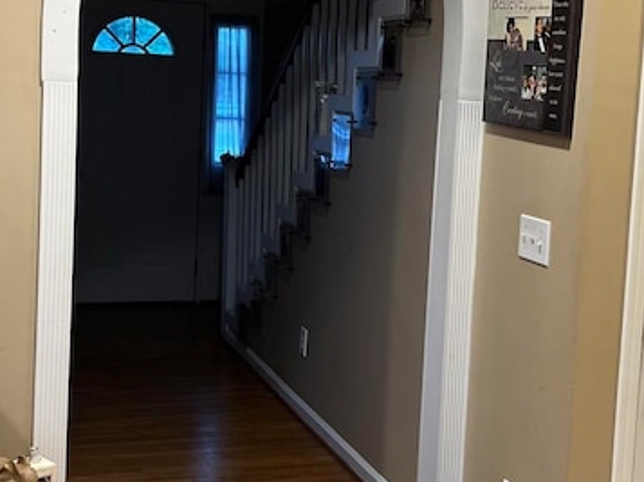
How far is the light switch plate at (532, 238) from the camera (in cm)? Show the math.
Edge pixels: (535, 216), (532, 265)
Physical span ≈ 13.6 cm
Span in pixels = √((535 - 532)² + (265 - 216)²) = 49 px
Focal length ≈ 1160 px
Distance = focal length · physical span / span in pixels = 1160 · 13.6 / 49 = 322.0 cm
